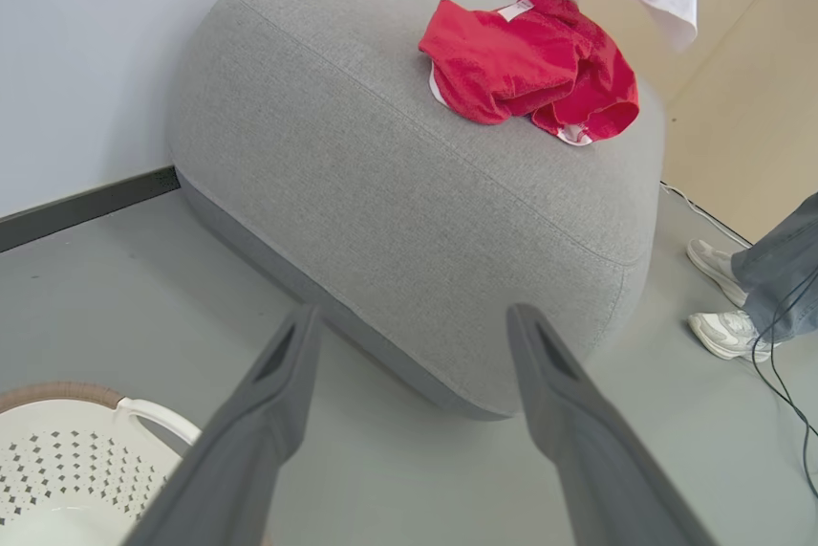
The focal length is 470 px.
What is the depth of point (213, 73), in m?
0.467
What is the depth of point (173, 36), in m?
0.500
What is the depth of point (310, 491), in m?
0.456
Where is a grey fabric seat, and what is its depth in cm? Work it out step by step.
Position in the image: (426, 218)
Edges: (195, 33), (636, 301)
Size in the image = √((636 - 195)² + (301 - 33)²) = 516 px
True size ≈ 51.1 cm
Distance = focal length · true size / size in the image = 470 · 51.1 / 516 = 46.5 cm
